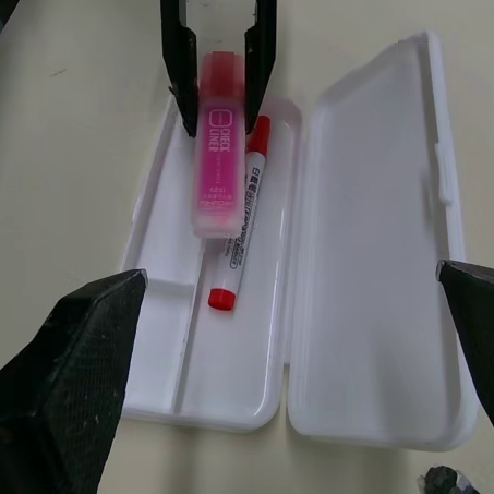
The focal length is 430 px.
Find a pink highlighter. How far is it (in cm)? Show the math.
Pixel: (220, 141)
Edge pixels: (216, 236), (225, 52)
Span in the image = √((225 - 216)² + (236 - 52)²) = 184 px
Real span ≈ 10.6 cm
Depth = focal length × real span / span in the image = 430 × 10.6 / 184 = 24.8 cm
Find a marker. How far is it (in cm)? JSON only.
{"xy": [232, 256], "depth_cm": 25.1}
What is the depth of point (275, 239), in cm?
26.5
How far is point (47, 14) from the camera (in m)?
0.314
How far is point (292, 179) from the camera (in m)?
0.286
